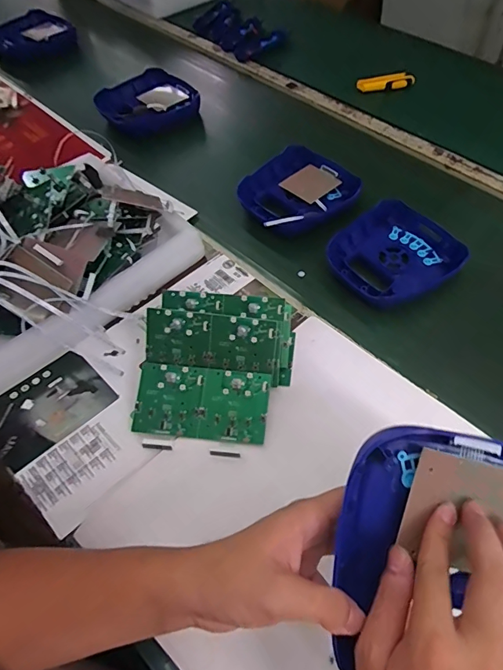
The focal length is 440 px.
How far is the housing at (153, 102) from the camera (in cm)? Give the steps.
Endpoints: (109, 124), (193, 87)
True size ≈ 18.3 cm
Size in the image = sqrt((193 - 109)^2 + (124 - 87)^2) = 92 px
Depth = focal length * true size / size in the image = 440 * 18.3 / 92 = 87.5 cm
